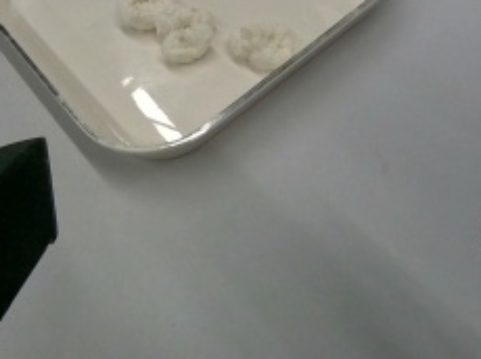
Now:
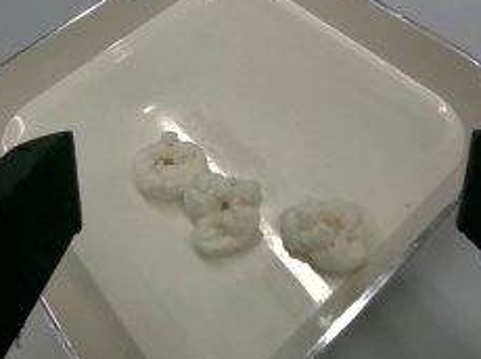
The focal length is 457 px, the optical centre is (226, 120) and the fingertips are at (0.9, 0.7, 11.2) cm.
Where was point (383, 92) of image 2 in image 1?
out of view
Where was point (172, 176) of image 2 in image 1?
[146, 8]
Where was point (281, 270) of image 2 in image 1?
[226, 71]
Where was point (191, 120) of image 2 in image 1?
out of view
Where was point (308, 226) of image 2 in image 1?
[248, 37]
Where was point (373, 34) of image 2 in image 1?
out of view
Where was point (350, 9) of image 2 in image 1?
out of view
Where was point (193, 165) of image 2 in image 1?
[163, 3]
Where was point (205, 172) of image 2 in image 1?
[172, 4]
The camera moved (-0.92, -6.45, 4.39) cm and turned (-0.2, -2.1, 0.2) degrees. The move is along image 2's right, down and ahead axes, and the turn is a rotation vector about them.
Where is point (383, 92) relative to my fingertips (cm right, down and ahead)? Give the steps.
Same point in image 1: out of view, so can't triangulate
Estimated depth ≈ 16.6 cm
Right of the camera = (x − centre x) × depth ÷ focal length = (383 − 226) × 16.6 ÷ 457 = 5.7 cm
Down from the camera = (y − centre y) × depth ÷ focal length = (92 − 120) × 16.6 ÷ 457 = -1.0 cm
From the fingertips = (right, down, depth) − fingertips = (5.7, -1.0, 16.6) − (0.9, 0.7, 11.2) = (4.8, -1.7, 5.4) cm
Between the fingers? no
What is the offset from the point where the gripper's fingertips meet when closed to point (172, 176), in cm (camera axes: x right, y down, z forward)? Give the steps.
Same point in image 1: (146, 8)
Lens distortion: small
Without the rotation = (146, 8) rotated by (0.2, 2.1, -0.2) degrees = (163, 7)
Disparity in y = 7 − 176 = -169 px
Pixels from centre = 7 − 120 = -113 px
Depth = (focal length × move down − pixels from centre × move ahead) ÷ disparity = (457 × (-6.45) − (-113) × 4.39) ÷ (-169) = (-2947.65 − (-496.07)) ÷ (-169) = -2451.58 ÷ (-169) = 14.5 cm
Right of the camera = (x − centre x) × depth ÷ focal length = (172 − 226) × 14.5 ÷ 457 = -1.7 cm
Down from the camera = (y − centre y) × depth ÷ focal length = (176 − 120) × 14.5 ÷ 457 = 1.8 cm
From the fingertips = (right, down, depth) − fingertips = (-1.7, 1.8, 14.5) − (0.9, 0.7, 11.2) = (-2.6, 1.1, 3.3) cm
Between the fingers? no
